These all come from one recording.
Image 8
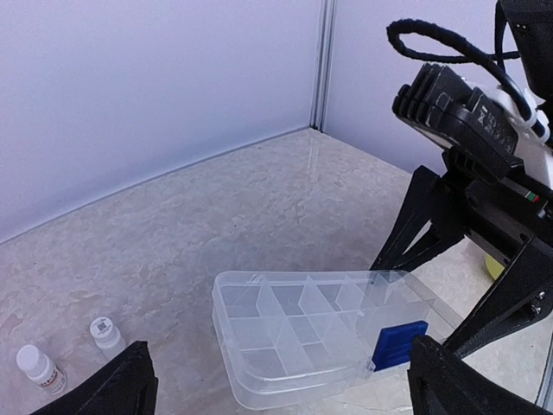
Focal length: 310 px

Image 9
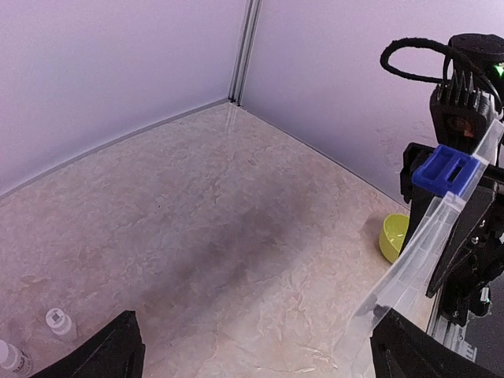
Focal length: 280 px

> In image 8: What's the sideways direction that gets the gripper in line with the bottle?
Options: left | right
left
